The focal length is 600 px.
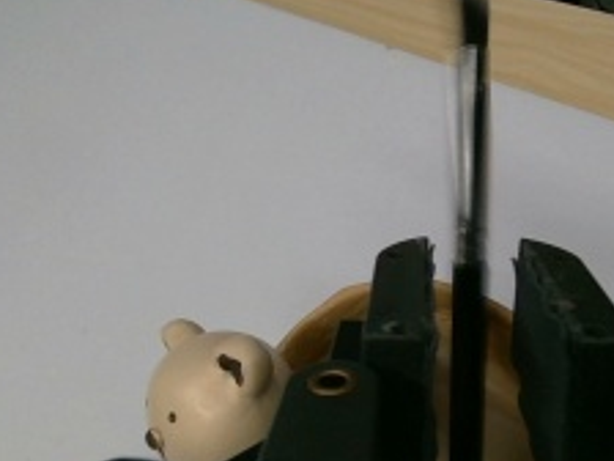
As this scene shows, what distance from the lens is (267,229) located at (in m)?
0.266

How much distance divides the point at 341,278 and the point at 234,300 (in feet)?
0.146

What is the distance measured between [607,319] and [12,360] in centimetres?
25.6

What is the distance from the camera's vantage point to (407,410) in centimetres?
7.3

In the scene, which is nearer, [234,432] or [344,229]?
[234,432]

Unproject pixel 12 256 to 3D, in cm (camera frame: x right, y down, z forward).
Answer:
(-13.8, 1.3, 31.2)

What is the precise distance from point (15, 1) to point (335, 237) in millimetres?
389

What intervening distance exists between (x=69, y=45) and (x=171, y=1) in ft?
0.239

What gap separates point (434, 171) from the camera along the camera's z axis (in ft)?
0.837

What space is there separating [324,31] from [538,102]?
0.459 feet

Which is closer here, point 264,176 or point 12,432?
point 12,432

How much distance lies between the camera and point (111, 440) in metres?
0.227

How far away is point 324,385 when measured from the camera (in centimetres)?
7.1

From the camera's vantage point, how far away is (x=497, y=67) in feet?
1.044

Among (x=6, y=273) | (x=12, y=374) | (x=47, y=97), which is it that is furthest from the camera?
(x=47, y=97)

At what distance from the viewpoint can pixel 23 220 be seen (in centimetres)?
32.8

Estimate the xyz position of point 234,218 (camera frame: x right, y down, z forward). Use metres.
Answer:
(-0.031, -0.005, 0.277)

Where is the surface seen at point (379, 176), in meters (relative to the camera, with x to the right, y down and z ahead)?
(0.033, -0.024, 0.263)

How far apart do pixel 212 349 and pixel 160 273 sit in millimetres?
171

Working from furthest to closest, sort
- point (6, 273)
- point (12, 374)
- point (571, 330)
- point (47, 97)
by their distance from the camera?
point (47, 97) → point (6, 273) → point (12, 374) → point (571, 330)

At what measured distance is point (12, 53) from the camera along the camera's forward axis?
45.0 centimetres

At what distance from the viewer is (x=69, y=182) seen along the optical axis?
335 mm

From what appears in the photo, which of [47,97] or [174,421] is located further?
[47,97]
